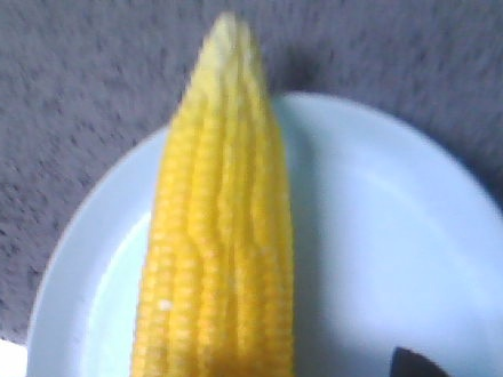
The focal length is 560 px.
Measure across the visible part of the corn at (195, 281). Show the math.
Real span ≈ 4.3 cm
Edges: (142, 279), (291, 287)
Apparent span = √((291 - 142)² + (287 - 279)²) = 149 px
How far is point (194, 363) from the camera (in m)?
0.144
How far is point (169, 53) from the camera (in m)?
0.240
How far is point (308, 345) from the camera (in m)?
0.184
